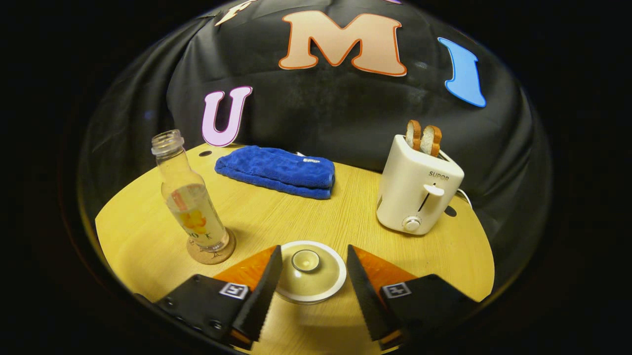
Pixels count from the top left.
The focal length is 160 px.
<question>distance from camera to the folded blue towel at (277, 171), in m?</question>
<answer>About 0.380 metres from the camera.</answer>
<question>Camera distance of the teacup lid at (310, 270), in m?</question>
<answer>Roughly 0.136 metres from the viewpoint.</answer>
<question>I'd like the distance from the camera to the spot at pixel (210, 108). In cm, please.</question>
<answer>It's 51.7 centimetres away.</answer>
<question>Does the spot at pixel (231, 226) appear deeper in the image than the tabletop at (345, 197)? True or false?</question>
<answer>False.</answer>
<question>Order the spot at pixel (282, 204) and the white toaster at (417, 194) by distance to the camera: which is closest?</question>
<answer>Should be the white toaster at (417, 194).</answer>
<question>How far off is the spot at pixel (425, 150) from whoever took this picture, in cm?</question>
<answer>28.2 centimetres, roughly.</answer>
